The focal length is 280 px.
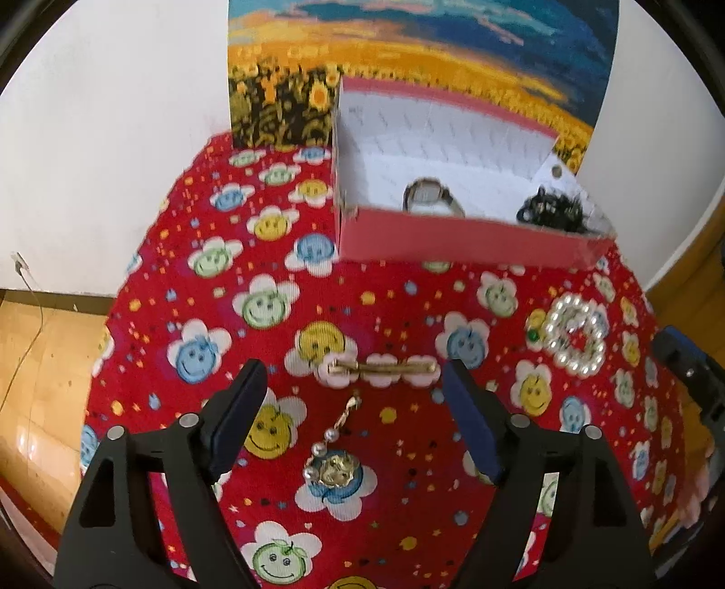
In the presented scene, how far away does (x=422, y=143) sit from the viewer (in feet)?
0.927

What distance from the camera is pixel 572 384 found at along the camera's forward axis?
150 mm

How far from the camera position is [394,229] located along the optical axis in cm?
16.8

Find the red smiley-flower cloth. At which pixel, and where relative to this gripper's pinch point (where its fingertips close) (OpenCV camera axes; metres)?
(227,317), offset (-0.078, -0.018, 0.029)

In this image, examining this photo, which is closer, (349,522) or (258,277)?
(349,522)

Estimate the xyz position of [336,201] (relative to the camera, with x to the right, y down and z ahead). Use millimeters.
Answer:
(-10, -52, 160)

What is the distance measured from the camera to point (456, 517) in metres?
0.103

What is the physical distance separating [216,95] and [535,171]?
0.444m

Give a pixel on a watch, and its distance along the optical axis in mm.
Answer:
(431, 197), 228 mm

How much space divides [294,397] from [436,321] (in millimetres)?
98

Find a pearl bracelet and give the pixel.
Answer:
(576, 337)

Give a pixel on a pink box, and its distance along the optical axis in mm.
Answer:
(453, 238), 175 mm

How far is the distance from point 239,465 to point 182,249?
0.160m

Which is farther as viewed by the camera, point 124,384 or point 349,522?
point 124,384

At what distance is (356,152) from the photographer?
286 millimetres

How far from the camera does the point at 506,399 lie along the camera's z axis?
14.5cm

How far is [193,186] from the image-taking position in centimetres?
23.5

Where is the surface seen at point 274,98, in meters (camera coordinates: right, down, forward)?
(-0.087, -0.212, 0.247)

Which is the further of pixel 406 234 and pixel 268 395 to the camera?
pixel 406 234

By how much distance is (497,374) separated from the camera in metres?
0.155

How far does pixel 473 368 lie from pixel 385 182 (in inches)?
7.30
